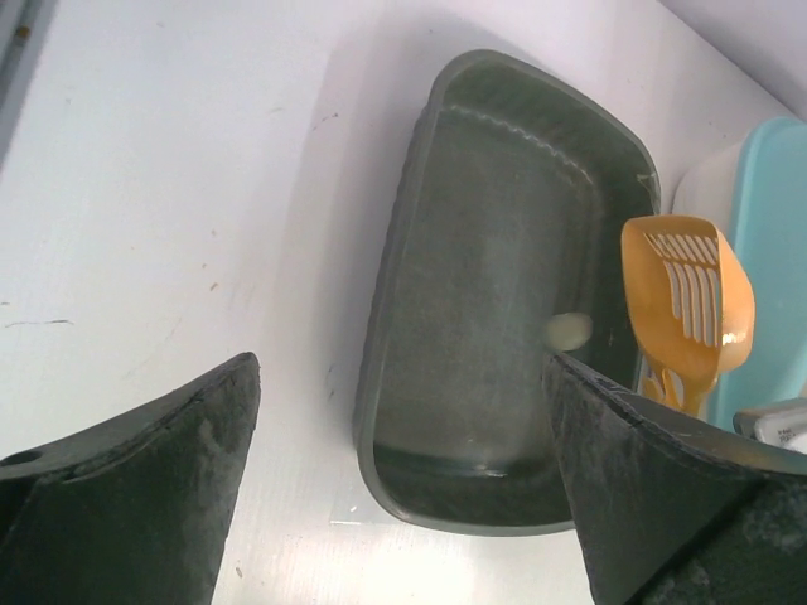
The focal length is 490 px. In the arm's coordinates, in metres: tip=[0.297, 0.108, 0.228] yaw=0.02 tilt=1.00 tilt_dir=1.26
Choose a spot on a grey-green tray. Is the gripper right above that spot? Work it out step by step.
Grey-green tray: pixel (525, 179)
Spot straight below the gripper: (263, 342)
Offset right in the picture ≈ 0.237 m
Offset up in the picture ≈ 0.144 m
Picture right, in the arm's axes = (cos(yaw), sin(yaw)) = (cos(0.02), sin(0.02)) = (1.000, 0.020)
Picture up, in the arm's axes = (-sin(yaw), cos(yaw)) = (-0.020, 1.000)
Move = offset right × picture right + offset up × picture up = 0.237 × (1.000, 0.020) + 0.144 × (-0.020, 1.000) = (0.234, 0.149) m
New position = tip + move = (0.297, 0.108) + (0.234, 0.149) = (0.531, 0.257) m
Length of the move = √(0.234² + 0.149²) = 0.277 m
Lined up (within 0.02 m)? 0.277 ≥ 0.02, so no
